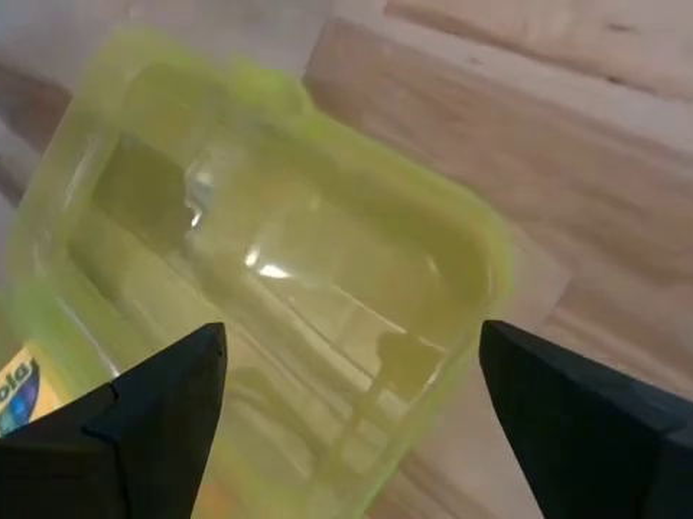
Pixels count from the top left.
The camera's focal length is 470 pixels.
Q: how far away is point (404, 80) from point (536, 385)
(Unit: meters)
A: My estimate is 0.112 m.
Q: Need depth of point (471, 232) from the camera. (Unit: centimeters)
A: 14.7 cm from the camera.
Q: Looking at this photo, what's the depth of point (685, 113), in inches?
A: Roughly 4.8 in from the viewpoint.
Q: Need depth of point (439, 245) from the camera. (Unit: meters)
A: Looks like 0.152 m.
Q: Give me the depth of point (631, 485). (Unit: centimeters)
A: It's 6.5 cm away.
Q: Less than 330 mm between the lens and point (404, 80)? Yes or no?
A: Yes
